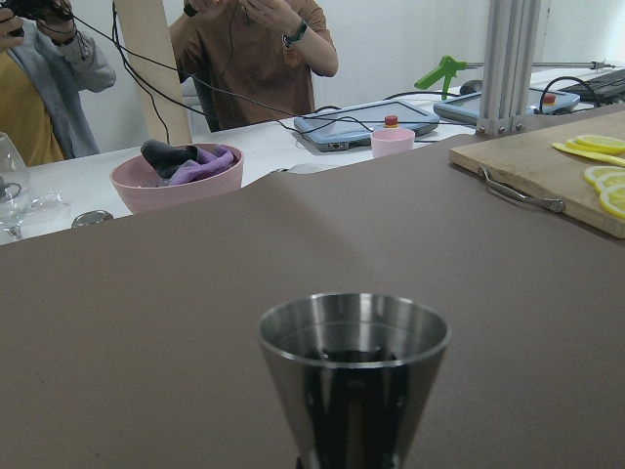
depth check: the spot at <578, 97> beyond the spot at <297, 370>? yes
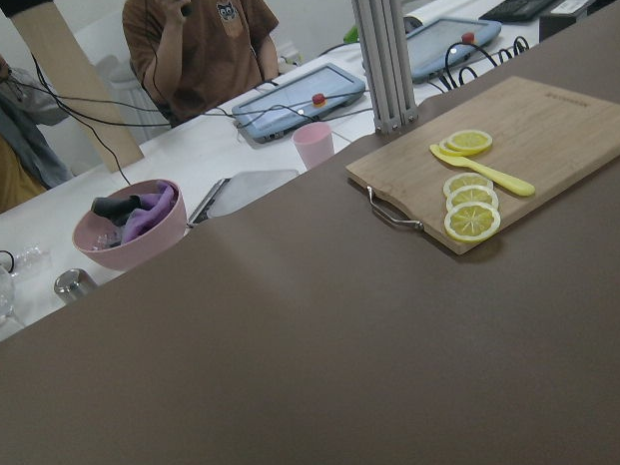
depth check: the spot at <485, 255> beyond the spot at <608, 441>? yes
